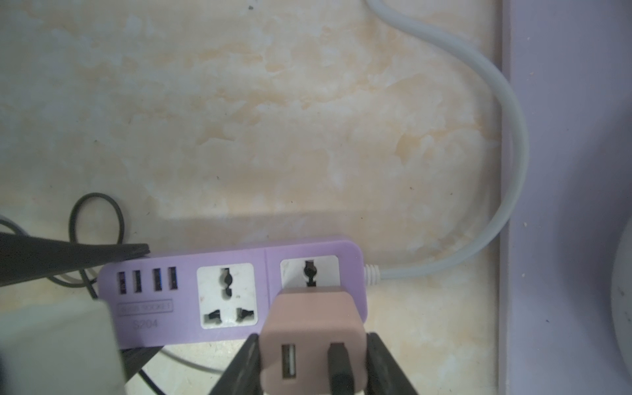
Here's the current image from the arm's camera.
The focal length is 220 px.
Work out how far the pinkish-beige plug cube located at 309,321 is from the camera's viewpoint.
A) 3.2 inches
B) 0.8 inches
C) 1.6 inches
A)

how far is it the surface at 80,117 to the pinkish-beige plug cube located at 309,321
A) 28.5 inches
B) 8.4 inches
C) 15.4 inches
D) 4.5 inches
B)

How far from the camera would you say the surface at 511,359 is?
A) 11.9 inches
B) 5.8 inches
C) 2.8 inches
B)

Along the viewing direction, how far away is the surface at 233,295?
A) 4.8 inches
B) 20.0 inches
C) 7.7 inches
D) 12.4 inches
A)

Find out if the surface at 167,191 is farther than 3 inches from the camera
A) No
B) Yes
B)

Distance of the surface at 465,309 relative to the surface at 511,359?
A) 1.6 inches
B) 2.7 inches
A)

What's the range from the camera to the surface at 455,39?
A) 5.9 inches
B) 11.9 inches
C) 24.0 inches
A)

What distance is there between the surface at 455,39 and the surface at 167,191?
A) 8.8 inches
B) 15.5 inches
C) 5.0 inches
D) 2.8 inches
A)

